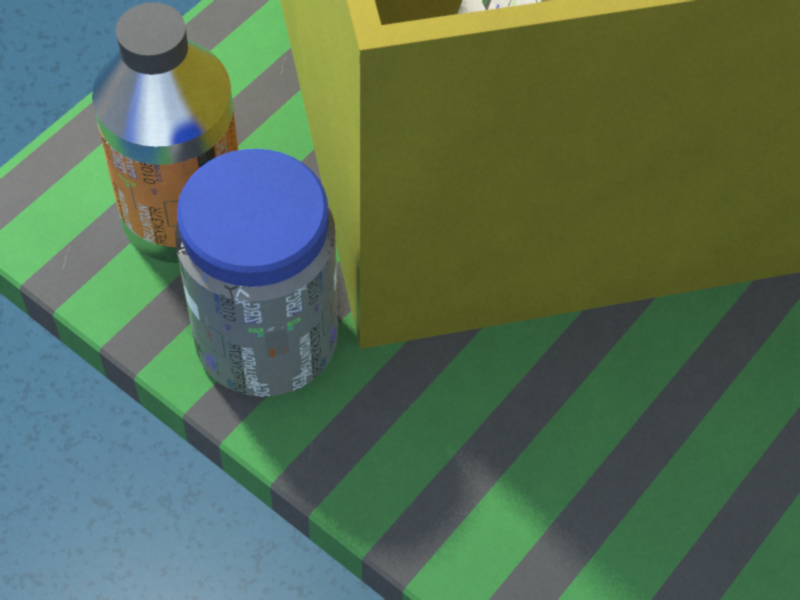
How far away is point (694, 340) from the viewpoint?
74.3cm

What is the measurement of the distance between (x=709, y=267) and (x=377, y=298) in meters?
0.168

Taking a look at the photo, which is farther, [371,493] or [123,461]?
[123,461]

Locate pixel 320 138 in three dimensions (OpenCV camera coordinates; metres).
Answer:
(-0.040, -0.080, 0.754)

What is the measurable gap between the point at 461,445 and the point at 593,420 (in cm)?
6.4

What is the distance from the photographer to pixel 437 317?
28.59 inches

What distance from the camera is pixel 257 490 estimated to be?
71.6cm

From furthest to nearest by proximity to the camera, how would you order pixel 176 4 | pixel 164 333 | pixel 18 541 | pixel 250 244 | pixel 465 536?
pixel 176 4, pixel 18 541, pixel 164 333, pixel 465 536, pixel 250 244

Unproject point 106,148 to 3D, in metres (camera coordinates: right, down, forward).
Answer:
(-0.136, -0.070, 0.702)

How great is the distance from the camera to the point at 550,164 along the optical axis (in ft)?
2.087

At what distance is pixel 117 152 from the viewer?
692 millimetres

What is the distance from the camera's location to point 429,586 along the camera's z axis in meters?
0.674

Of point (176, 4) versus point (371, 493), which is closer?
point (371, 493)

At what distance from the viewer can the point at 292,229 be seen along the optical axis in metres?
0.636

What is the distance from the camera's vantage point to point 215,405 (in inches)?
28.29

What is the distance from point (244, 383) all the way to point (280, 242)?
3.91 inches

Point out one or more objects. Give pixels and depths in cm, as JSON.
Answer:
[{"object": "jar", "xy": [259, 271], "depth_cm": 62.7}]

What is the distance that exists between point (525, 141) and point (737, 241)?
15.8 cm
